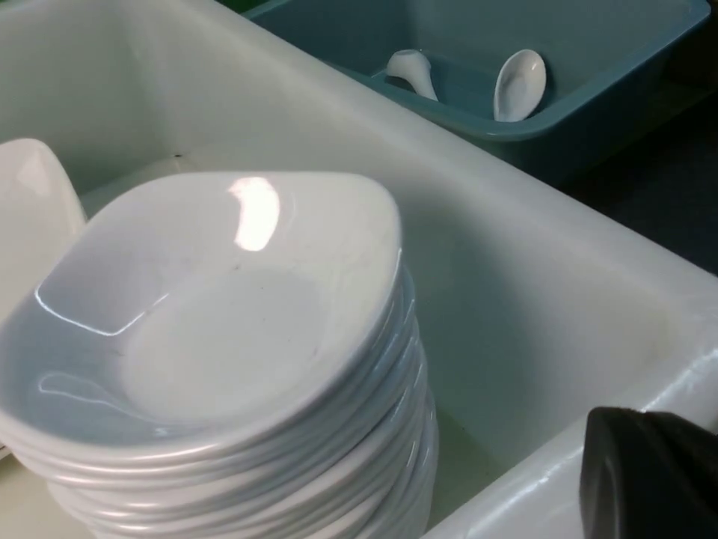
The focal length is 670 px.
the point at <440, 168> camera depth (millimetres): 263
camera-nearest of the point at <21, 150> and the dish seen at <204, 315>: dish seen at <204, 315>
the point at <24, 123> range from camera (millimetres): 506
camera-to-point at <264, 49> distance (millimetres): 362
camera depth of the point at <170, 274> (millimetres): 245
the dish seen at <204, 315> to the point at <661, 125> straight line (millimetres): 414
